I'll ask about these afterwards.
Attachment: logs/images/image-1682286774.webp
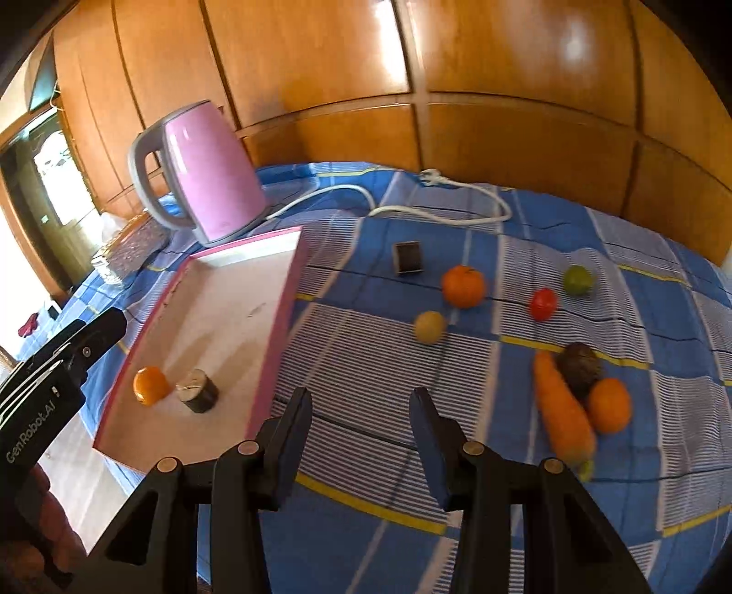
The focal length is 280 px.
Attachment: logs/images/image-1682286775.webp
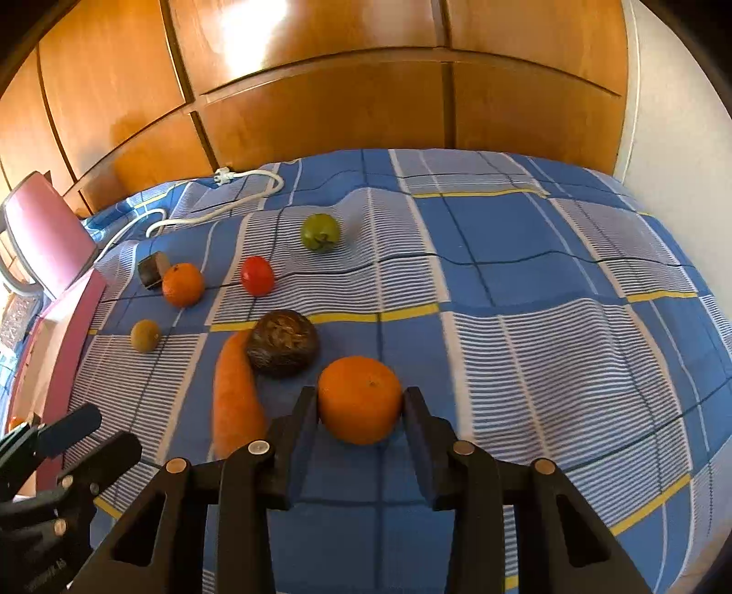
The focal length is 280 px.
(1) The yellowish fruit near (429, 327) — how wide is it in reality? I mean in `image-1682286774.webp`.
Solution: Side to side, the width of the yellowish fruit near (429, 327) is about 26mm.
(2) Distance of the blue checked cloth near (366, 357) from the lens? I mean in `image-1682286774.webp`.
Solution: As far as I can tell, the blue checked cloth near (366, 357) is 219mm from the camera.
